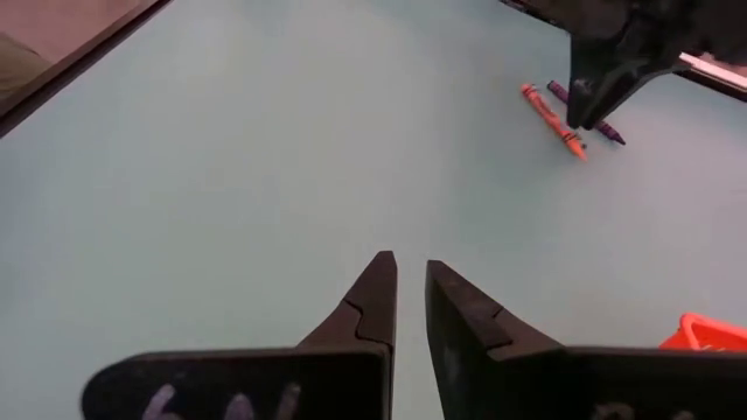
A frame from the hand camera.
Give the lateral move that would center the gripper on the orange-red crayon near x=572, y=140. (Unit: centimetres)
I'd say 14.9cm to the right.
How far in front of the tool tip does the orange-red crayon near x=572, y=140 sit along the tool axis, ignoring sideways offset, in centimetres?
Around 21.8cm forward.
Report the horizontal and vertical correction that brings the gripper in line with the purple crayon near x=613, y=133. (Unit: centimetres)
Approximately 19.7cm to the right and 0.4cm up.
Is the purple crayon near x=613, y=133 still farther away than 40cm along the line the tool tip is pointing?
nope
